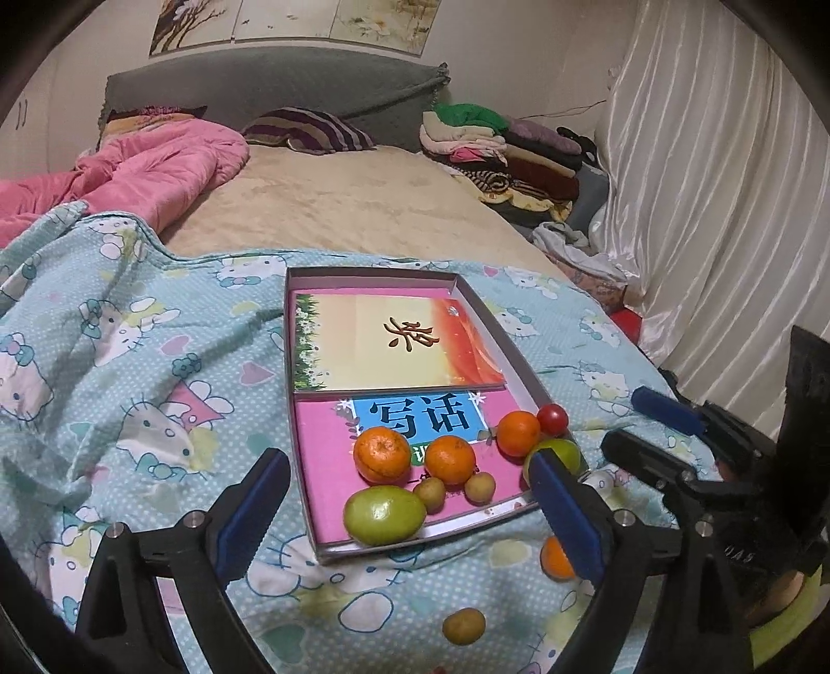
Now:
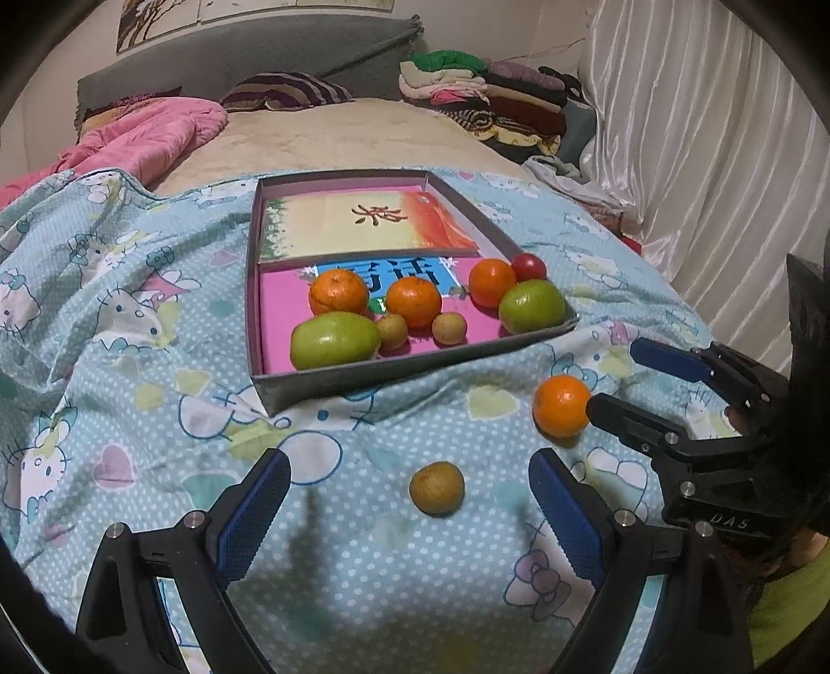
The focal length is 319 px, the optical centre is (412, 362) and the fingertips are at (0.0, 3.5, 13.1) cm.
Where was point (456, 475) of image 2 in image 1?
[480, 617]
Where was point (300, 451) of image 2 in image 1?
[361, 610]
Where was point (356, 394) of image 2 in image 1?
[401, 555]
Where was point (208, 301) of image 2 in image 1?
[245, 434]
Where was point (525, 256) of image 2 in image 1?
[550, 407]
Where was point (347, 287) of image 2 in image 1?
[394, 455]
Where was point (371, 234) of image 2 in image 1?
[405, 364]
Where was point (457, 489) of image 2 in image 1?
[479, 627]
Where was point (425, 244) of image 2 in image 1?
[456, 380]
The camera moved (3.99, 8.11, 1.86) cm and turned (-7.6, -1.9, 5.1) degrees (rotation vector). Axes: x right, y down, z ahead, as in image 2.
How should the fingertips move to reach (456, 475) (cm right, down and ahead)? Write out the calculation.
Match in image 1: (480, 617)
Lens distortion: too large to triangulate
Depth by eye: about 14.9 cm
Right of the camera: about 2.2 cm
Down from the camera: about 5.5 cm
From the fingertips = (right, down, depth) - fingertips = (2.2, 5.5, 14.9) - (0.0, 3.5, 13.1) = (2.2, 2.0, 1.8) cm
If I closed now, would that point be between the fingertips? no
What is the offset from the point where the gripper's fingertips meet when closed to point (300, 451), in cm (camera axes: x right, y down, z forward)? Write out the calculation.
Match in image 1: (361, 610)
Lens distortion: too large to triangulate
Depth by eye: about 14.1 cm
Right of the camera: about -5.3 cm
Down from the camera: about 4.2 cm
From the fingertips = (right, down, depth) - fingertips = (-5.3, 4.2, 14.1) - (0.0, 3.5, 13.1) = (-5.3, 0.7, 1.0) cm
If I closed now, would that point be between the fingertips? no
